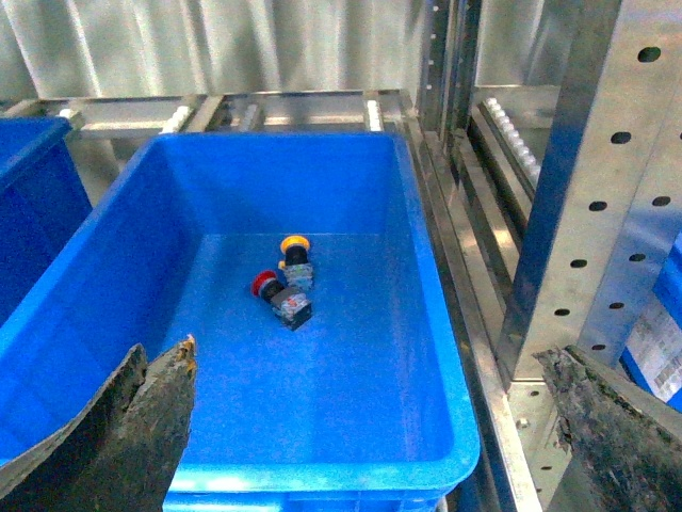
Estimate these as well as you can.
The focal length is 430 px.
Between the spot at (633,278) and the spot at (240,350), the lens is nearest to the spot at (633,278).
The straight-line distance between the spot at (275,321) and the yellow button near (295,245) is 120 mm.
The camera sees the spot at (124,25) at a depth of 1001 mm.
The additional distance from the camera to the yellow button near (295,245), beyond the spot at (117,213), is 147 mm.
